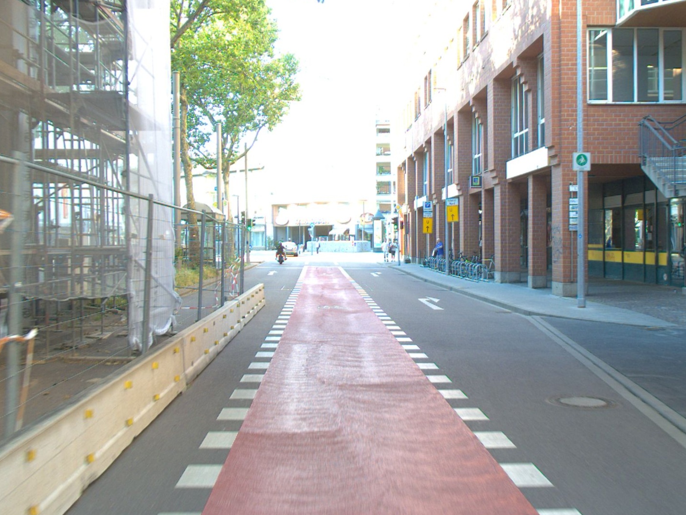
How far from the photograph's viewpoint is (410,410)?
7.43 m

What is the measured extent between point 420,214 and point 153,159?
43.3m

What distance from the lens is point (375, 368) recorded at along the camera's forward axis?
998 cm

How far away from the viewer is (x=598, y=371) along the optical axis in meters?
9.77

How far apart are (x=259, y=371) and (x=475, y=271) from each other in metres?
22.8

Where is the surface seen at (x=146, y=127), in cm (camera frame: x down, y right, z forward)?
(-177, -280, 1107)

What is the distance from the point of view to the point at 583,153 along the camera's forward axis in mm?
18306

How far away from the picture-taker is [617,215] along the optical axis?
3000 cm

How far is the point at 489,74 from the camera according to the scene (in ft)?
98.3

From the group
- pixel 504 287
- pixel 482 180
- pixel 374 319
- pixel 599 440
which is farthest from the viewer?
pixel 482 180

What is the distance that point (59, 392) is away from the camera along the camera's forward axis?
8.44 meters

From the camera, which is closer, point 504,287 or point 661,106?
point 661,106

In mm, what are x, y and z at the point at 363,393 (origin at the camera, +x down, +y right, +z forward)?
(1394, 220, 8378)

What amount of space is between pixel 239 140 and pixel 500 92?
85.5 feet

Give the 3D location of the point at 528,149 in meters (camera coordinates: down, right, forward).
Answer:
(-3.55, 6.37, 26.47)

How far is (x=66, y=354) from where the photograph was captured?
1085 cm

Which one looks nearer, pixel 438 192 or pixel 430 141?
pixel 438 192

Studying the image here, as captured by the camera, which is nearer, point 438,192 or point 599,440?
point 599,440

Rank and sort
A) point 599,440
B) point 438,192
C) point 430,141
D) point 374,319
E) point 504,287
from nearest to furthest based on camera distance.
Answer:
1. point 599,440
2. point 374,319
3. point 504,287
4. point 438,192
5. point 430,141

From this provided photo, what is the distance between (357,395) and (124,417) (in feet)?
10.2

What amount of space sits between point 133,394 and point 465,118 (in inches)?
1282

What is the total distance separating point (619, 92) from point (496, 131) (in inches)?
296

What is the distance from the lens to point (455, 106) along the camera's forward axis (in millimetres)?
37358
